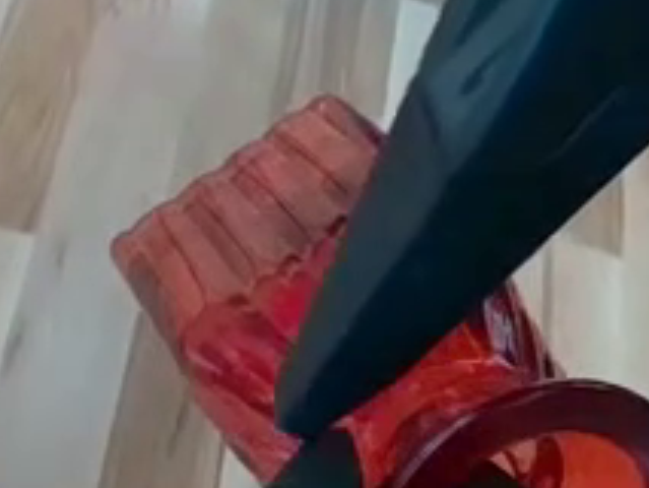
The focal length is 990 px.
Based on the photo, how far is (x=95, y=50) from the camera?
409 mm

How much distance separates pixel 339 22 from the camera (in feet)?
1.524

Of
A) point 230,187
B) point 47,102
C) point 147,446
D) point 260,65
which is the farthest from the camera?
point 260,65

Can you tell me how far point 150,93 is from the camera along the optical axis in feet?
1.353

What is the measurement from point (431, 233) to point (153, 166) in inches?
12.80

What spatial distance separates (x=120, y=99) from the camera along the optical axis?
1.331ft

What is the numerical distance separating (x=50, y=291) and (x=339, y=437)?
0.283m

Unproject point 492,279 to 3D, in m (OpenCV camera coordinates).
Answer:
(0.015, 0.003, 0.089)

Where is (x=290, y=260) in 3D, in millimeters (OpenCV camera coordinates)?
(-5, 2, 136)

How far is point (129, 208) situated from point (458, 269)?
0.314m

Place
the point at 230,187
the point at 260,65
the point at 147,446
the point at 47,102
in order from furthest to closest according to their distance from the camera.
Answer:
1. the point at 260,65
2. the point at 47,102
3. the point at 147,446
4. the point at 230,187

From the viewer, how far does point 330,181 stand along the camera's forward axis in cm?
14.9

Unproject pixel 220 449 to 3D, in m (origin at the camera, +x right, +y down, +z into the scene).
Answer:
(-0.039, 0.078, 0.368)

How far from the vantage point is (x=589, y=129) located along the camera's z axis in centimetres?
8.2

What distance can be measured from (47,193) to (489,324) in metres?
0.291

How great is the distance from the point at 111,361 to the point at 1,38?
0.454 ft

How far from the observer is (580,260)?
1.539 feet

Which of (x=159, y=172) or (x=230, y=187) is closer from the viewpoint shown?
(x=230, y=187)

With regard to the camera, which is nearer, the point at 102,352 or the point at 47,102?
the point at 102,352

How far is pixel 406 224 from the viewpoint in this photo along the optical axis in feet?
0.293

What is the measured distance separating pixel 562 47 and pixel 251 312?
0.211ft

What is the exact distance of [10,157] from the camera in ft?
1.241

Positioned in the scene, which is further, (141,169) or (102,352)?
(141,169)
